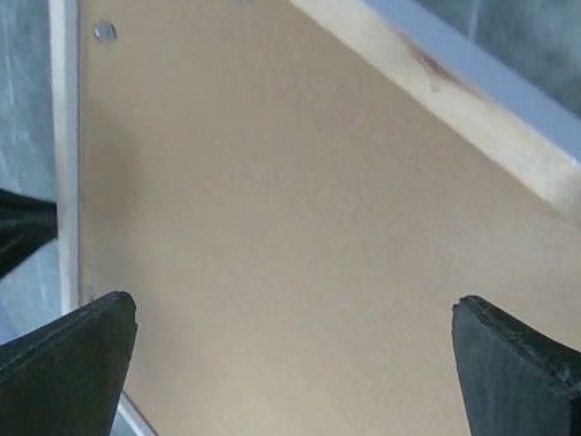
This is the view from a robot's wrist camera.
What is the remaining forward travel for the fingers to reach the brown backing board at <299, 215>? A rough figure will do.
~9 centimeters

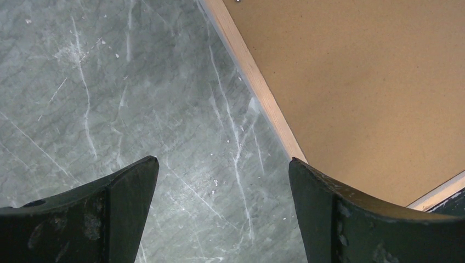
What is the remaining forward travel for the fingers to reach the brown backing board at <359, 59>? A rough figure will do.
~13 centimeters

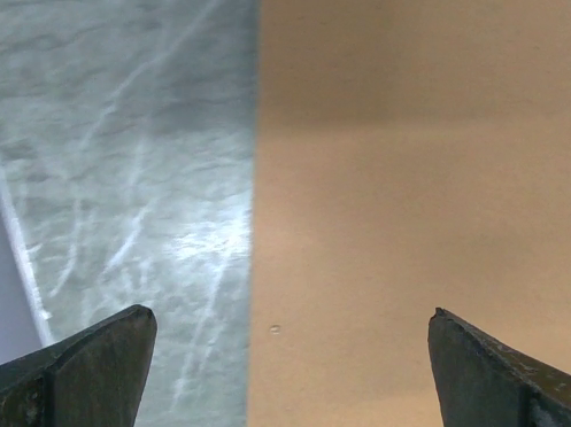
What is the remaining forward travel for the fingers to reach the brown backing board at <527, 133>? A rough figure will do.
~11 centimeters

